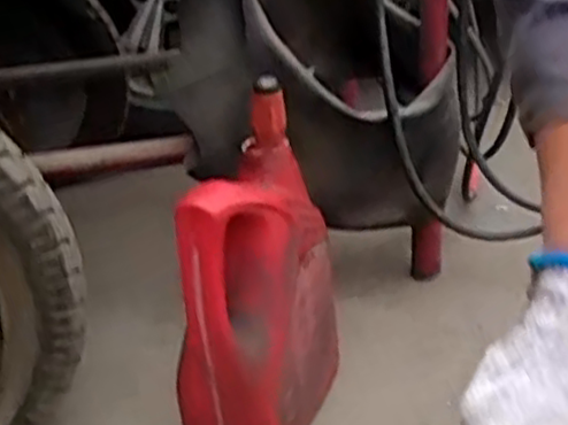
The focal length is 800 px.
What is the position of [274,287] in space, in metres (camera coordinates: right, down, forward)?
(-0.009, 0.073, 0.775)

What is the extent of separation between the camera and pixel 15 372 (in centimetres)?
77.0

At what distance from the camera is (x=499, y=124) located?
3.793 ft

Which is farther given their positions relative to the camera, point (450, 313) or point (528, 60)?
point (450, 313)

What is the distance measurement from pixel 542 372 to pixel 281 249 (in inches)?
19.84

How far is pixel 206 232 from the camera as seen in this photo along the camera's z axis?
27.67 inches

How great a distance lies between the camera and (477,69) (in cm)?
105.3

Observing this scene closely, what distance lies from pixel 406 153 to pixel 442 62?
0.135 meters

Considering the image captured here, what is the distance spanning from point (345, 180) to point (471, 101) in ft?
0.809

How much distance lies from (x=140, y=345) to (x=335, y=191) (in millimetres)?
317

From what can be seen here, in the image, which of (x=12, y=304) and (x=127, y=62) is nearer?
(x=12, y=304)

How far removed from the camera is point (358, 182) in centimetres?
96.9

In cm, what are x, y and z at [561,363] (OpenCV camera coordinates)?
(9.5, 5.2, 26.6)

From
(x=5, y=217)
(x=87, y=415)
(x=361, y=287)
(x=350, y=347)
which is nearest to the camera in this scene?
(x=5, y=217)

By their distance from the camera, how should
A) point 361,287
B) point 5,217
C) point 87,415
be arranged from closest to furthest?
1. point 5,217
2. point 87,415
3. point 361,287

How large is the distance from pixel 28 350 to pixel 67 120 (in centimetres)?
90.9

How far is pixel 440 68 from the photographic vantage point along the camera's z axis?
3.352ft

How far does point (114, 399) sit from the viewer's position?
92.2 cm

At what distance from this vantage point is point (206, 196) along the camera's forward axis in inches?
27.76

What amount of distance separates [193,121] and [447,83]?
317 mm

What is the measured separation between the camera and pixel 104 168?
991mm

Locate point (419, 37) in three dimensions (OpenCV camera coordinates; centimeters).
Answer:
(16.8, -21.7, 99.8)

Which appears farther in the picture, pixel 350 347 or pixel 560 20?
pixel 350 347
